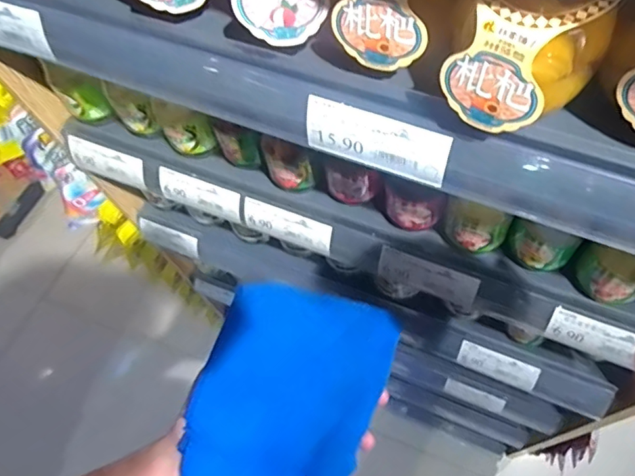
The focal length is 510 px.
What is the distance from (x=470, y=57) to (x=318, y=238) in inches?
12.08

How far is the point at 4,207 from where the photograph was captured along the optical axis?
1784 mm

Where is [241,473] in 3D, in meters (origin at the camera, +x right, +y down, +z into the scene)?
(-0.049, 0.161, 0.374)

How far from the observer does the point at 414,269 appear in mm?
492

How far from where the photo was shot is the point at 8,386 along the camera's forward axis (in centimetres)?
161.8

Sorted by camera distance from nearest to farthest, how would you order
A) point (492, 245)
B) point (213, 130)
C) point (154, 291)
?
1. point (492, 245)
2. point (213, 130)
3. point (154, 291)

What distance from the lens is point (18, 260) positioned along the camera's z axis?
5.967 ft

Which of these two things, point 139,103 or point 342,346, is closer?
point 342,346

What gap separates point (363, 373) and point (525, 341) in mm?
312

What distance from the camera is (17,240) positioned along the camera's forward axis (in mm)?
1811

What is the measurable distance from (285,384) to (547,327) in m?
0.25

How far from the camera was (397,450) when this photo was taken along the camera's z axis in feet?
4.47

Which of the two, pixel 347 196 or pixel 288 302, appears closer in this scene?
pixel 288 302

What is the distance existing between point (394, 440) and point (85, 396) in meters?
0.92

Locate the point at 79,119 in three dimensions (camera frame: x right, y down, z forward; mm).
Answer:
(-259, -132, 592)

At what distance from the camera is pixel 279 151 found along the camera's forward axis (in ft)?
1.57

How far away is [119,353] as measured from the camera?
5.381 feet

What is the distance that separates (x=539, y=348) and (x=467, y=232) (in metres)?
0.25

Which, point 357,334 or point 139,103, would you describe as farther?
point 139,103

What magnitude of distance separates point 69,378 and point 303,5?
158.6 cm

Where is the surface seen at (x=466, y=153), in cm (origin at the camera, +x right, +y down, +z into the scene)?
(9.4, -5.3, 30.8)

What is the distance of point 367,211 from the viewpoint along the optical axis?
515 millimetres

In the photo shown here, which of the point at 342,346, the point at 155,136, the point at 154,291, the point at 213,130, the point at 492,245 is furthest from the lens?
the point at 154,291
